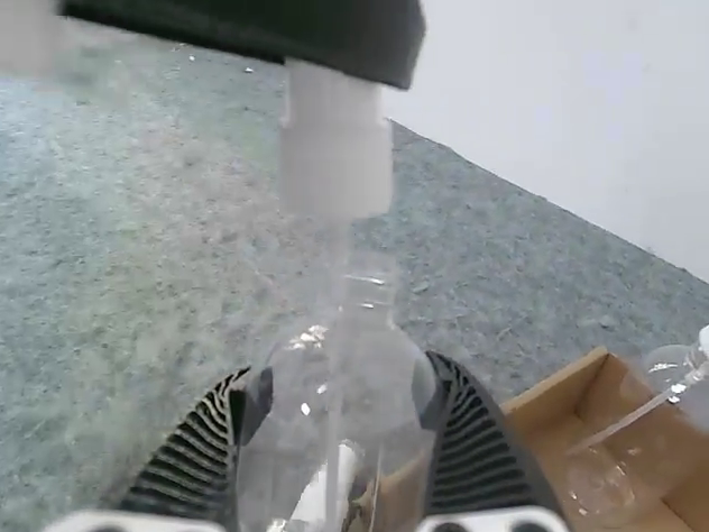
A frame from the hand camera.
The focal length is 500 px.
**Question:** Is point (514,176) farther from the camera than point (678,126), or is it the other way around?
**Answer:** point (514,176)

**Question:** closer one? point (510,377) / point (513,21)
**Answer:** point (510,377)

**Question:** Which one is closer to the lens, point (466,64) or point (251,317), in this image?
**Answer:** point (251,317)

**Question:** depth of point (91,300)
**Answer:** about 28.9 cm

